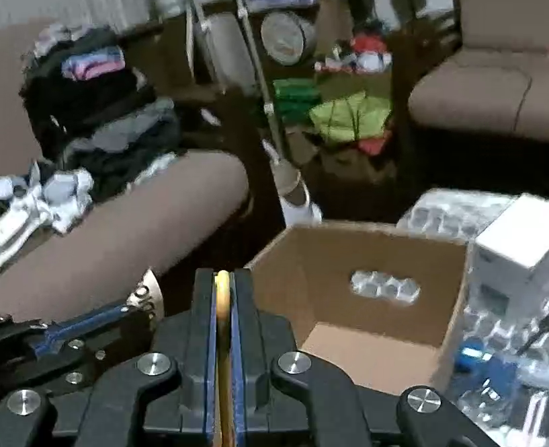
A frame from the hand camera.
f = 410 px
which one is more distant the spot at pixel (379, 151) or the spot at pixel (416, 218) The spot at pixel (379, 151).
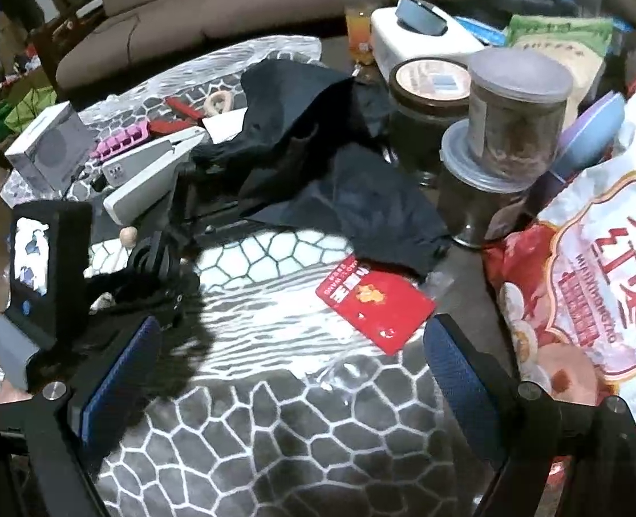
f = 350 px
which one is more distant the spot at pixel (424, 82) or the spot at pixel (20, 172) The spot at pixel (20, 172).
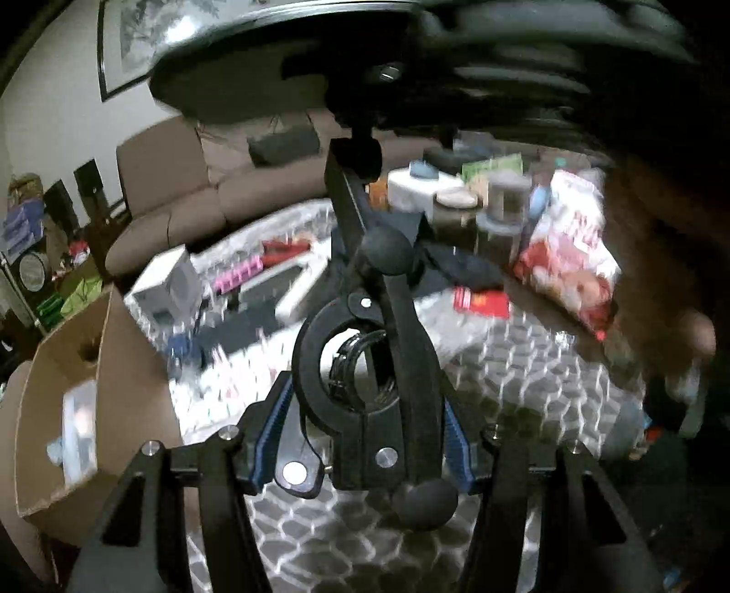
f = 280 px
which one is more distant the spot at pixel (317, 331) or the spot at pixel (431, 278) The spot at pixel (431, 278).
